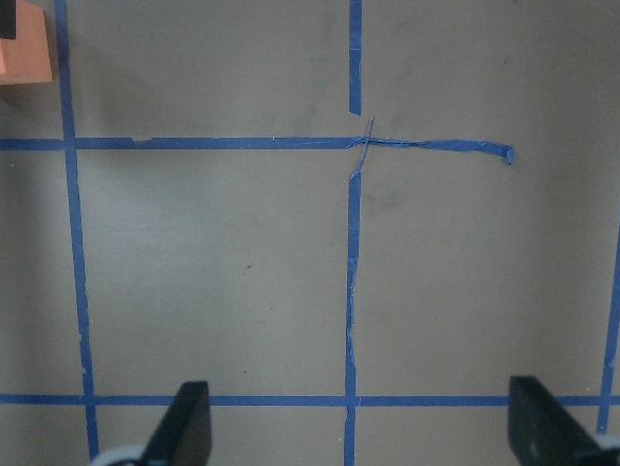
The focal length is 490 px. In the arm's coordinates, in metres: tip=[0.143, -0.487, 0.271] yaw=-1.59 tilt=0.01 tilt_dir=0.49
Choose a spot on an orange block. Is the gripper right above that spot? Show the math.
Orange block: pixel (19, 60)
Spot straight below the gripper: (336, 245)
Gap right in the image ~ -0.237 m
Gap up in the image ~ 0.154 m
Image right, in the arm's axes = (cos(yaw), sin(yaw)) = (cos(-1.59), sin(-1.59)) = (-0.019, -1.000)
Image up, in the arm's axes = (-sin(yaw), cos(yaw)) = (1.000, -0.019)
Move = gap right * image right + gap up * image up = -0.237 * (-0.019, -1.000) + 0.154 * (1.000, -0.019) = (0.159, 0.234) m
Target = tip + move = (0.143, -0.487) + (0.159, 0.234) = (0.302, -0.253) m
Length of the move = sqrt(0.159**2 + 0.234**2) = 0.283 m
Lined up (within 0.02 m)? 0.283 >= 0.02, so no
